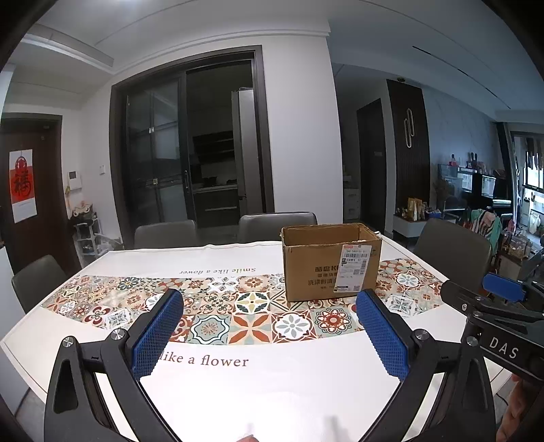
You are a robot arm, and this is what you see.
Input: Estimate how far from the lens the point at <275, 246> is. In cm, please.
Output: 86.4 centimetres
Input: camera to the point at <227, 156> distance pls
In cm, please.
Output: 360.7 centimetres
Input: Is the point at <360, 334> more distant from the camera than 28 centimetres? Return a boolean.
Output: True
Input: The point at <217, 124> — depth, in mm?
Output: 3301 millimetres
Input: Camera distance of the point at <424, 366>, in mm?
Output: 49 millimetres
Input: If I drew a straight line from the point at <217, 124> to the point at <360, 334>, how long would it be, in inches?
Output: 149.2 inches
